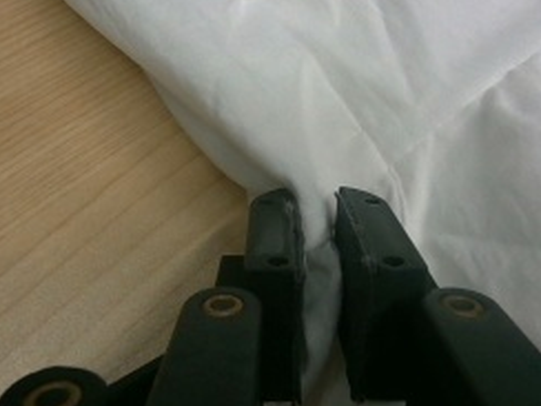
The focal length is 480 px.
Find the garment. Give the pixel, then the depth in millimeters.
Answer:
[486, 83], 138 millimeters

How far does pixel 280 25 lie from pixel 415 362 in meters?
0.097

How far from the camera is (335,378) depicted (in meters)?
0.086

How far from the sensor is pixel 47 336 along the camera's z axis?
0.107m

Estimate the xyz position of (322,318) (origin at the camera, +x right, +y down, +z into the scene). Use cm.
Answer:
(1.0, 2.1, 8.8)

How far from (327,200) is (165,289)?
0.045 m

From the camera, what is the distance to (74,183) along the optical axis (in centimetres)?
12.3

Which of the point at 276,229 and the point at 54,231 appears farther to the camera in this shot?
the point at 54,231

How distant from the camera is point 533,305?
100 mm

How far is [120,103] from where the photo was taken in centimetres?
13.3

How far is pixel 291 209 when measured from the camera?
0.095 meters

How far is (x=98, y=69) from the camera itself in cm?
13.8

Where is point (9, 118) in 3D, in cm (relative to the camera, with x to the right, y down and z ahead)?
(-7.0, -2.3, 12.9)

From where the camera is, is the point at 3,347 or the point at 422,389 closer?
the point at 422,389

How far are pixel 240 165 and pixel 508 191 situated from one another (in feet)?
0.215

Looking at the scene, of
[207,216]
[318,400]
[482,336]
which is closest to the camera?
[482,336]

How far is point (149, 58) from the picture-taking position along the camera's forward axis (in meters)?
0.119
